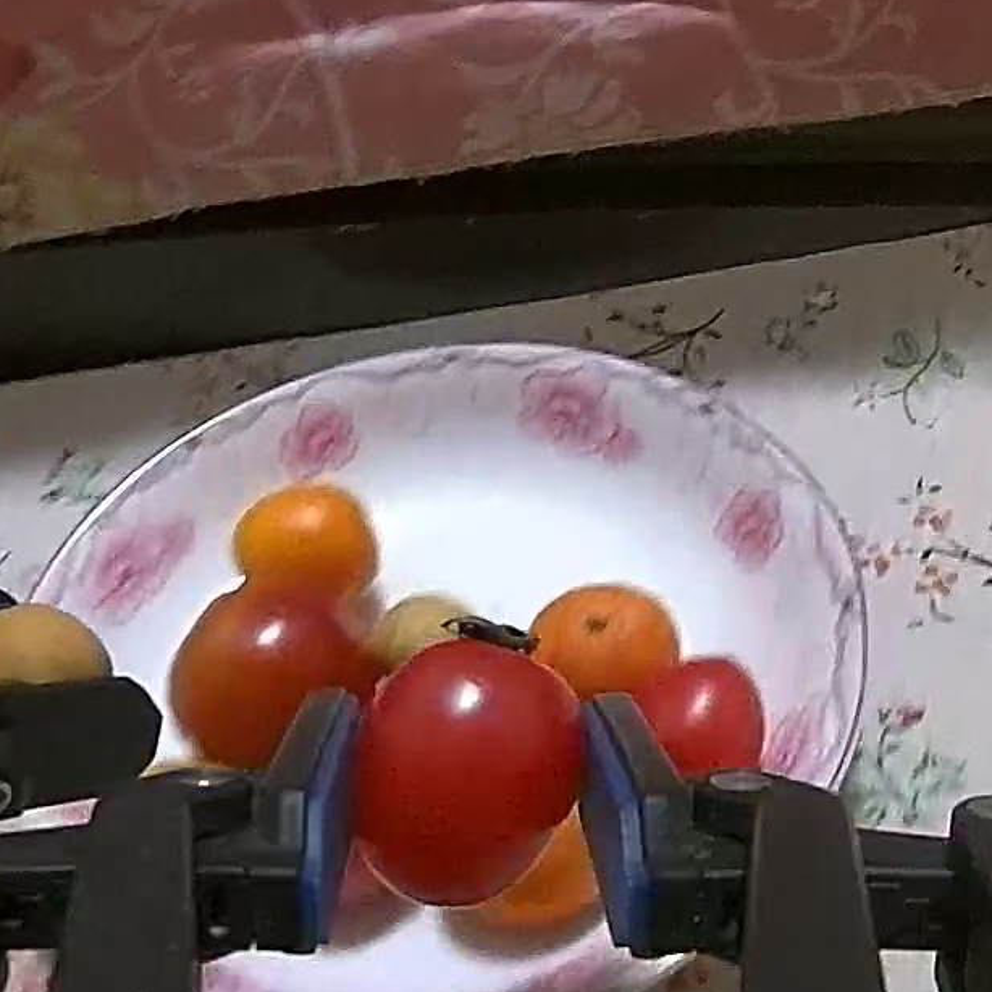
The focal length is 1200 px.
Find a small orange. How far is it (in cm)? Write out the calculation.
Position in the image: (311, 542)
Opposite edges: (239, 520), (377, 553)
Apparent size = sqrt((377 - 239)^2 + (553 - 520)^2) = 142 px
Real size: about 3.2 cm
Distance = focal length * real size / apparent size = 1200 * 3.2 / 142 = 27.0 cm
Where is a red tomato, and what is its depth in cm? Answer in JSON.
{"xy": [706, 708], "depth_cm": 21.1}
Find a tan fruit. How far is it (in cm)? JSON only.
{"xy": [33, 643], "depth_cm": 17.5}
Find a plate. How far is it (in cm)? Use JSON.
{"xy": [509, 475], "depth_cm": 29.5}
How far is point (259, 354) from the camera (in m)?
0.356
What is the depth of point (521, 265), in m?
0.332
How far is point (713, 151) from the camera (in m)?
0.318
